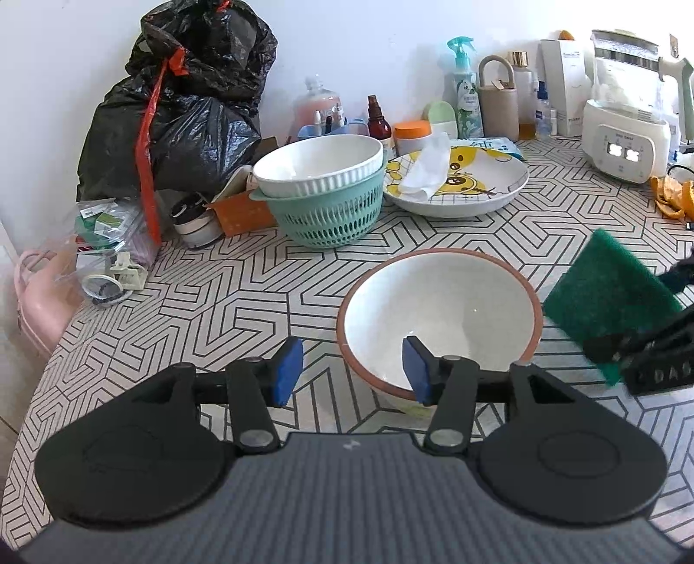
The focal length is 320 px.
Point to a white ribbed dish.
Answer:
(319, 167)

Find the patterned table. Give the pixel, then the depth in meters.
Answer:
[217,295], 0.342 meters

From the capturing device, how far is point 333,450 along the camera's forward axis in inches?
2.23

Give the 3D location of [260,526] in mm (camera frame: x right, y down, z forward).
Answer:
(-14, 40, 37)

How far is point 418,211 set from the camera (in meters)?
0.355

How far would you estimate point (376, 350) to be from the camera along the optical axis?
19.6cm

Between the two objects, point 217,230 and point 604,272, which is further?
point 217,230

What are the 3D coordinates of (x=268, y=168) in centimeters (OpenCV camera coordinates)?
(-9.4, -11.4, 34.9)

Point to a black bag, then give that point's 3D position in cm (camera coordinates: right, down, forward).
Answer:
[182, 100], at (-23.8, -23.7, 36.9)

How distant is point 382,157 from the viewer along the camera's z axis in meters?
0.326

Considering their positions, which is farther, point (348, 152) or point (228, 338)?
point (348, 152)

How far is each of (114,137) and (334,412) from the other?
45.2 centimetres

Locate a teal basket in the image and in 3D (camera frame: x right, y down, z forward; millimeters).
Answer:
[330, 213], at (-20, -53, 310)

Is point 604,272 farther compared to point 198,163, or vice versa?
point 198,163

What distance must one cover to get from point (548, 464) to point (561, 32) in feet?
2.678

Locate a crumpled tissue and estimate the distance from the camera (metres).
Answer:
(427,169), 0.412 metres

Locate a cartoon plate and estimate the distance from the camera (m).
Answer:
(460, 185), 0.415 m

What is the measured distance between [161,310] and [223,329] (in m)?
0.116

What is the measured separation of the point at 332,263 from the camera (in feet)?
1.126

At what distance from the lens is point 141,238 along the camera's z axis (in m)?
0.400

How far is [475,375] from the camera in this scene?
86 millimetres

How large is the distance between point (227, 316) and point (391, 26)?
53.1 cm

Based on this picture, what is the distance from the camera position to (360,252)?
0.349 metres
